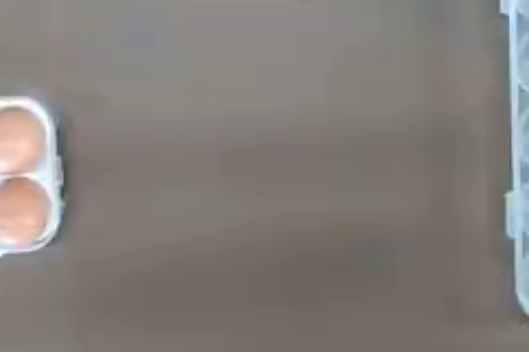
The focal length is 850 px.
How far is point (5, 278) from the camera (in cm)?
59.6
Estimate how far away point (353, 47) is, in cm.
56.1
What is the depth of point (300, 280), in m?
0.59
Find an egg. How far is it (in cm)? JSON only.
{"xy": [12, 134], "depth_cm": 53.7}
